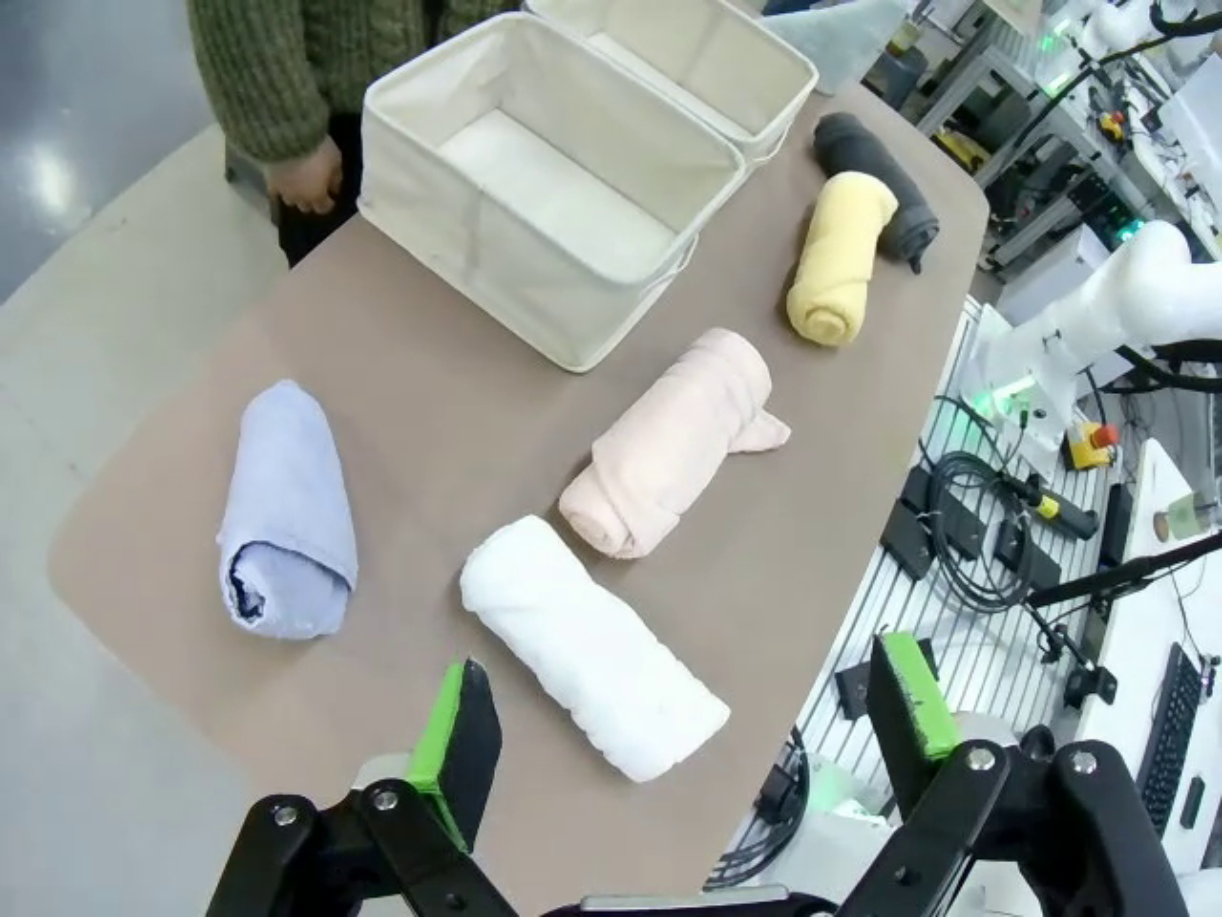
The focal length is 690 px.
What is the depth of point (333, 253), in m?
0.57
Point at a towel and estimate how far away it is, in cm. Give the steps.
Location: (634, 698)
Endpoints: (484, 543), (688, 755)
Span in pixels = √((688 − 484)² + (755 − 543)²) = 294 px
Real span ≈ 20.7 cm
Distance = focal length × real span / span in pixels = 690 × 20.7 / 294 = 48.6 cm
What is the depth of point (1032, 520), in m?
0.93
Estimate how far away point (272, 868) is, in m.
0.08
